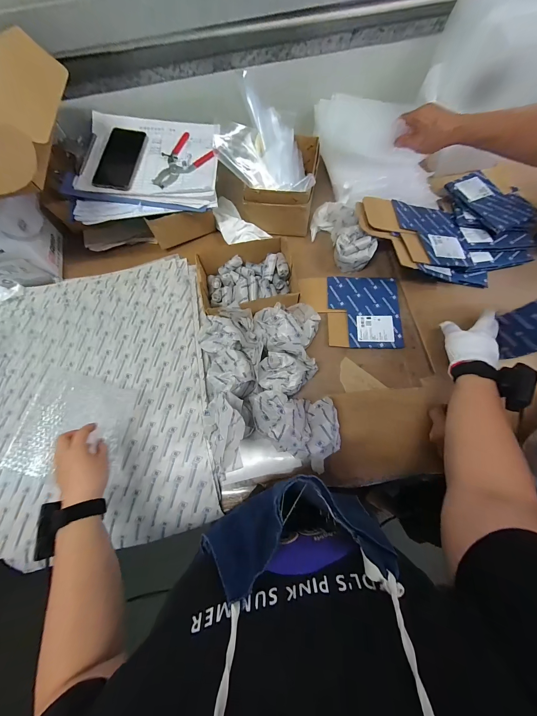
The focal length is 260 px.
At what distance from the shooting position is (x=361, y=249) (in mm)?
568

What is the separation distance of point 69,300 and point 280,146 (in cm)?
61.1

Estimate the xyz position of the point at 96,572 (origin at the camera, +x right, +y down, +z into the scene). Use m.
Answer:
(-0.227, 0.283, 0.341)

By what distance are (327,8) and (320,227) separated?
39.8 cm

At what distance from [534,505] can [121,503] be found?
616mm

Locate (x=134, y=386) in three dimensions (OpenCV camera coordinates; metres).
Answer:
(-0.285, 0.062, 0.550)

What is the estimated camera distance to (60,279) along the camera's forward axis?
65.1 centimetres

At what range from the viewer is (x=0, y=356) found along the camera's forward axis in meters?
0.588

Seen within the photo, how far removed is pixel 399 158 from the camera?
1.935 ft

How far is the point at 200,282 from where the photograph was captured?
21.03 inches

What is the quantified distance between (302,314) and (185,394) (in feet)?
0.984

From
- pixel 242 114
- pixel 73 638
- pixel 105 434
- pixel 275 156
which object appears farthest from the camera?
pixel 242 114

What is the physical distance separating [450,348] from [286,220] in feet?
1.497

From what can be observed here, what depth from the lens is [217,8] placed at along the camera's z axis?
0.480 meters

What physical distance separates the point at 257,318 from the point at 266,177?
0.317 m

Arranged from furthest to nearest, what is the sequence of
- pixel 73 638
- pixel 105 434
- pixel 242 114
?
pixel 242 114 → pixel 105 434 → pixel 73 638

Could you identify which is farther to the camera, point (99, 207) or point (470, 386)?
point (99, 207)

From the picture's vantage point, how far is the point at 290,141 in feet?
1.925

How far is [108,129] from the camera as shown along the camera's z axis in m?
0.598

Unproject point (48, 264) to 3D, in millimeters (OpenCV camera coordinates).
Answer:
(-525, -223, 619)

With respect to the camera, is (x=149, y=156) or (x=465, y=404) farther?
(x=149, y=156)

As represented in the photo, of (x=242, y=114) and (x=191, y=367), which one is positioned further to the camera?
(x=242, y=114)

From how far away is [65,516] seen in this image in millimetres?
361
